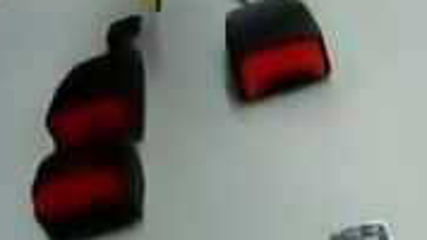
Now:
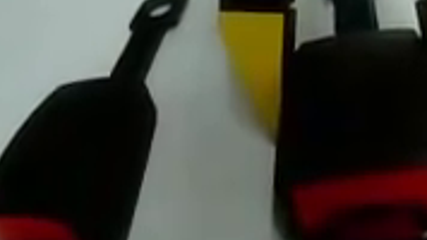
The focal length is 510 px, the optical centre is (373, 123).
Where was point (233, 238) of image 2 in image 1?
[213, 112]
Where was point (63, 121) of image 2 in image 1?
[96, 72]
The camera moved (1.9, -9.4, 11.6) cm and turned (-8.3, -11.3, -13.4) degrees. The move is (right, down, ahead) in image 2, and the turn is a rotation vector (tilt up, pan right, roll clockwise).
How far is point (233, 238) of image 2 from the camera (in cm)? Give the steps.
Same point in image 1: (213, 112)
Lens distortion: too large to triangulate
Estimated depth ≈ 15.5 cm
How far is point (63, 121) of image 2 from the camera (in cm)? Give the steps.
Same point in image 1: (96, 72)
Lens distortion: too large to triangulate
Estimated depth ≈ 15.3 cm
